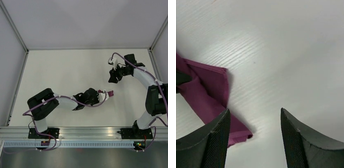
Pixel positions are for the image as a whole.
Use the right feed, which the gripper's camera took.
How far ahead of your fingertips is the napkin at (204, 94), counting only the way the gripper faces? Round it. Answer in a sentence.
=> Along the gripper's pointing direction, the napkin at (204, 94) lies ahead of the fingertips by 8 centimetres.
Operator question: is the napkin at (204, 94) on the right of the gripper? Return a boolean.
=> false
